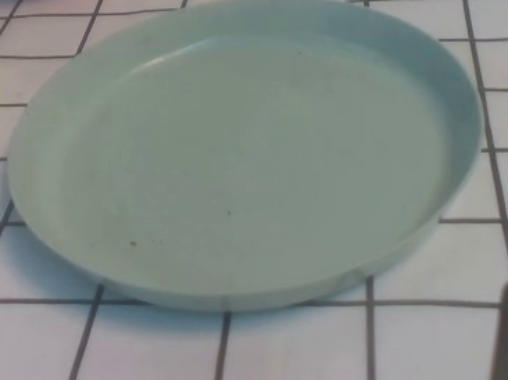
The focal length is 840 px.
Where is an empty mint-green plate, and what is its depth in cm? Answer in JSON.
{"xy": [412, 74], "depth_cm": 37.3}
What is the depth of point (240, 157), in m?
0.351
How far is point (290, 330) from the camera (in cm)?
28.5
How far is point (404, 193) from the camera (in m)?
0.323
